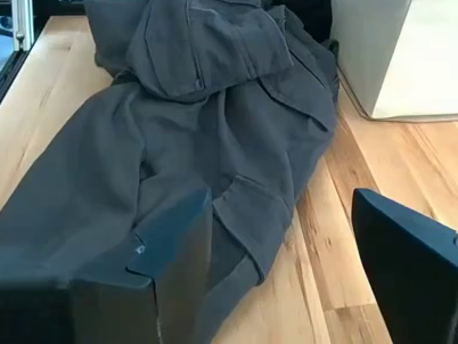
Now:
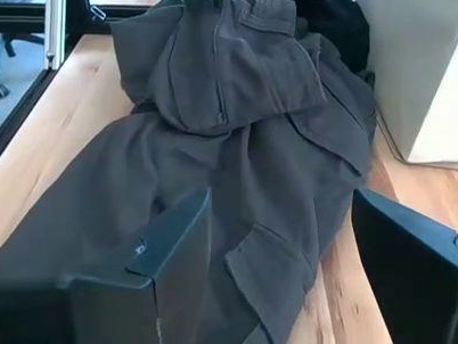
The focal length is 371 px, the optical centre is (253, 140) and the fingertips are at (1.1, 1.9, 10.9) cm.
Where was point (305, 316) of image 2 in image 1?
[285, 251]
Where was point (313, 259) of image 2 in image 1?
[290, 201]
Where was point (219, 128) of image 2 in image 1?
[197, 93]
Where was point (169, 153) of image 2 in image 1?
[152, 119]
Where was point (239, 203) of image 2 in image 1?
[220, 159]
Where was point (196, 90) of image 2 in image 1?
[174, 59]
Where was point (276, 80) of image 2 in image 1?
[247, 47]
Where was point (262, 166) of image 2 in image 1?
[238, 127]
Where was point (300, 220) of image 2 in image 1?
[276, 169]
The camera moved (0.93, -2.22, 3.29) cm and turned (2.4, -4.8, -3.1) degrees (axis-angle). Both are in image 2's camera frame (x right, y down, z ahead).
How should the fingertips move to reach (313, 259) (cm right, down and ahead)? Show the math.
In image 1: (290, 201)
Lens distortion: small
With the camera's turn undone = (290, 201) rotated by (-2.4, 4.8, 3.1) degrees = (318, 221)
Disparity in y = 221 − 259 = -38 px
Pixels from centre = 221 − 140 = 81 px
Depth = (focal length × move down − pixels from centre × move ahead) / disparity = (371 × (-2.22) − 81 × 3.29) / (-38) = (-823.62 − 266.49) / (-38) = -1090.11 / (-38) = 28.7 cm
Right of the camera = (x − centre x) × depth / focal length = (313 − 253) × 28.7 / 371 = 4.6 cm
Down from the camera = (y − centre y) × depth / focal length = (259 − 140) × 28.7 / 371 = 9.2 cm
From the fingertips = (right, down, depth) − fingertips = (4.6, 9.2, 28.7) − (1.1, 1.9, 10.9) = (3.5, 7.3, 17.8) cm
Between the fingers? no
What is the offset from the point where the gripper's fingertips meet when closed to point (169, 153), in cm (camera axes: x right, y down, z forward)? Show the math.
In image 1: (152, 119)
Lens distortion: small
With the camera's turn undone = (152, 119) rotated by (-2.4, 4.8, 3.1) degrees = (186, 130)
Disparity in y = 130 − 153 = -23 px
Pixels from centre = 130 − 140 = -10 px
Depth = (focal length × move down − pixels from centre × move ahead) / disparity = (371 × (-2.22) − (-10) × 3.29) / (-23) = (-823.62 − (-32.9)) / (-23) = -790.72 / (-23) = 34.4 cm
Right of the camera = (x − centre x) × depth / focal length = (169 − 253) × 34.4 / 371 = -7.8 cm
Down from the camera = (y − centre y) × depth / focal length = (153 − 140) × 34.4 / 371 = 1.2 cm
From the fingertips = (right, down, depth) − fingertips = (-7.8, 1.2, 34.4) − (1.1, 1.9, 10.9) = (-8.9, -0.7, 23.5) cm
Between the fingers? no
